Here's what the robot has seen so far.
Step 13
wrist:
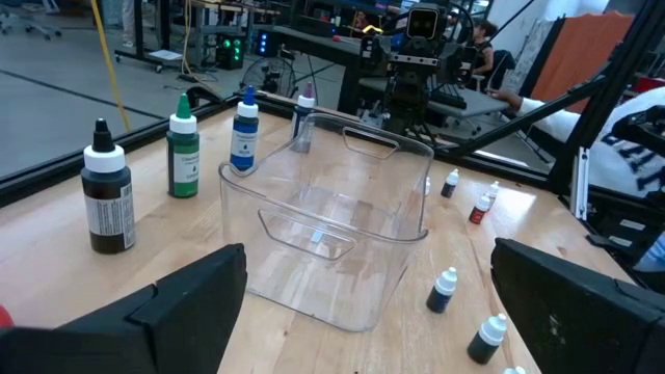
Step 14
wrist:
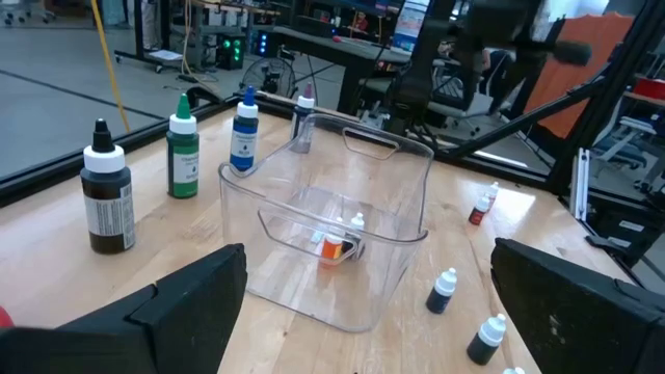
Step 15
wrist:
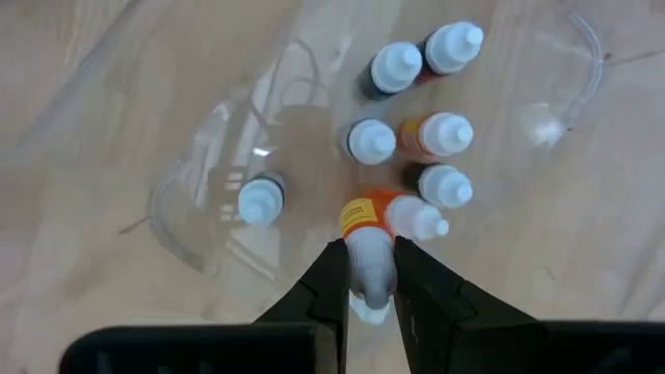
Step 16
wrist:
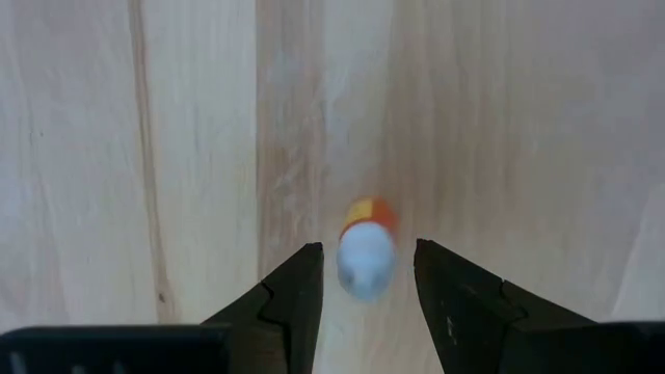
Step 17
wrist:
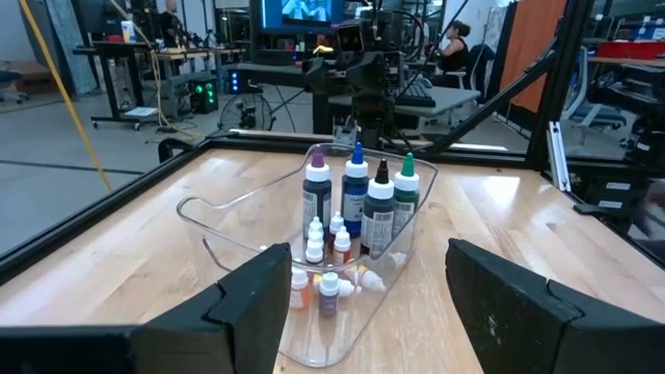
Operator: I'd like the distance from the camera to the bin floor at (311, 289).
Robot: 32.7cm
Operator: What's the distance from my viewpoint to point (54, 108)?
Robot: 405.0cm
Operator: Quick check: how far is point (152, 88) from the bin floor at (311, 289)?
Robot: 402.1cm
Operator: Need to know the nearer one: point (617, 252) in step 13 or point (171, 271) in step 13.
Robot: point (171, 271) in step 13
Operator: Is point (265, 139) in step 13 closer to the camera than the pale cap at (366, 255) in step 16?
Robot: nope
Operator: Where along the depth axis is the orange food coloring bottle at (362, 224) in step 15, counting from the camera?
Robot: 10.5cm
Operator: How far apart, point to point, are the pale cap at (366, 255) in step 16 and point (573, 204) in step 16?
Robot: 7.9cm
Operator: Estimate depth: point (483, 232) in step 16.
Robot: 12.4cm
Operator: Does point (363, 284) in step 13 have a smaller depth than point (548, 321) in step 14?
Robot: nope
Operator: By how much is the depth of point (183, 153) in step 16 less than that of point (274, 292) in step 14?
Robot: 15.6cm
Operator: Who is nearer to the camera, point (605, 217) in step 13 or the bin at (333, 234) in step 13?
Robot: the bin at (333, 234) in step 13
